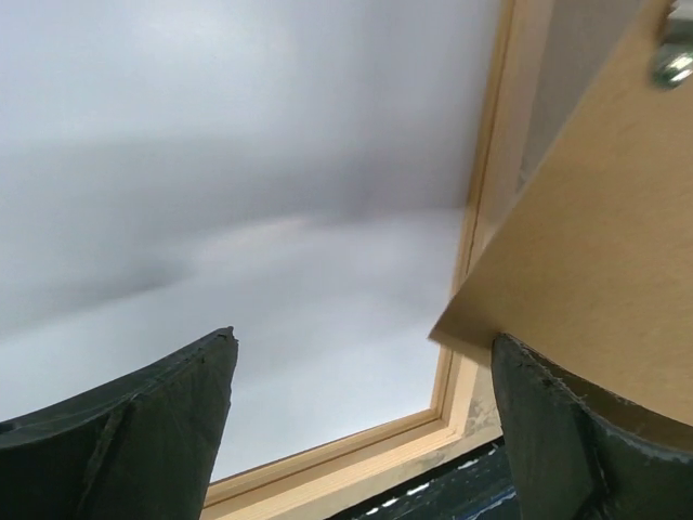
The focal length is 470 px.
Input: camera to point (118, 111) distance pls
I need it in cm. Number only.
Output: 15.1
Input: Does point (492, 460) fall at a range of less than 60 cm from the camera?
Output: yep
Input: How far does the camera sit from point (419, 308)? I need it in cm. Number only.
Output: 24.4
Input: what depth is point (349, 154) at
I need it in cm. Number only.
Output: 19.1
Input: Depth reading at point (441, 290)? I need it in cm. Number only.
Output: 24.6
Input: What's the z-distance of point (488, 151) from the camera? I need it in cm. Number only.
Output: 22.3
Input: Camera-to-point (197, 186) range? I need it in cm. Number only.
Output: 17.0
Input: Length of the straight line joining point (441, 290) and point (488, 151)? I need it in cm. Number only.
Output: 7.6
